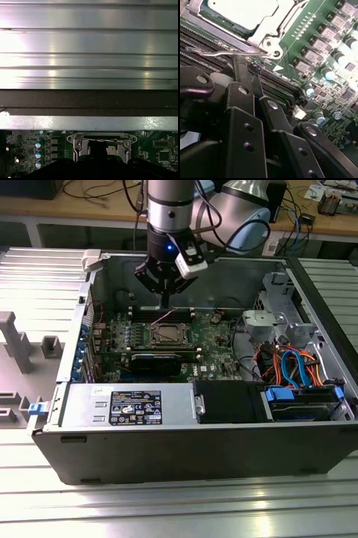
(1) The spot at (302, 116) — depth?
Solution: 22.9 cm.
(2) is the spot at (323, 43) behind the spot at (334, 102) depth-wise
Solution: Nope.
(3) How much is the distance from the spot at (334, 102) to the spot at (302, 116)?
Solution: 3.7 cm.
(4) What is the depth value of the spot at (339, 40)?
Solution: 21.9 cm.
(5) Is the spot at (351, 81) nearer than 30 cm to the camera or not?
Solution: Yep.
